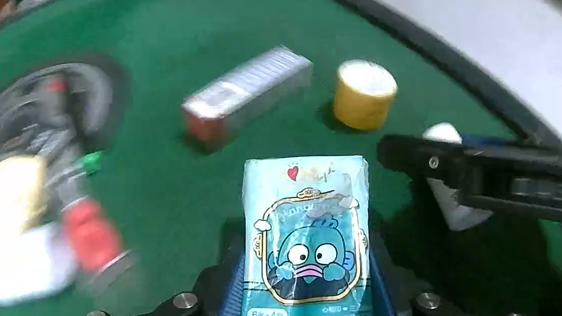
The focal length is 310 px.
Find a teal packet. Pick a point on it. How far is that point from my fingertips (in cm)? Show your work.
Where the fingertips would meet: pixel (304, 245), depth ≈ 13.1 cm
Teal packet: pixel (307, 289), depth ≈ 9.9 cm
Ahead = object depth - fingertip depth = 9.9 - 13.1 = -3.2 cm
Right of the fingertips ≈ 0.1 cm
Down from the fingertips ≈ 0.7 cm
Total distance = √(ahead² + right² + down²) = √((-3.2)² + 0.1² + 0.7²) = 3.3 cm
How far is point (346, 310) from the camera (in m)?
0.095
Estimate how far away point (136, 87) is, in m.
0.274
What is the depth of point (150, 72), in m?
0.291
